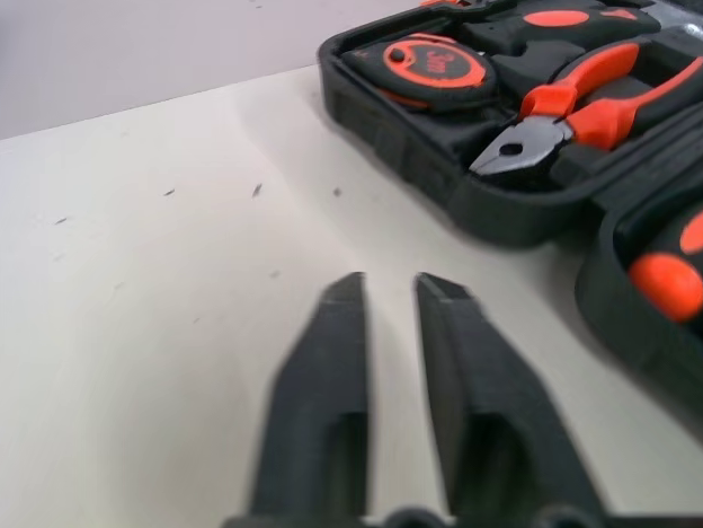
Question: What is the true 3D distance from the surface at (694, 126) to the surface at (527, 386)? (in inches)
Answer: 6.6 inches.

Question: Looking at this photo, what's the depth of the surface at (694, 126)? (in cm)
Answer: 17.2 centimeters.

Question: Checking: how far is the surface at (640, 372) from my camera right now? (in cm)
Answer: 13.4 centimeters.

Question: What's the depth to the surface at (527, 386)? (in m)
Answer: 0.067 meters.

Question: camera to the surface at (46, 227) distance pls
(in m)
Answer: 0.168 meters.

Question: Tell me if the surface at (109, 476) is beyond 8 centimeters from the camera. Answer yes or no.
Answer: Yes.

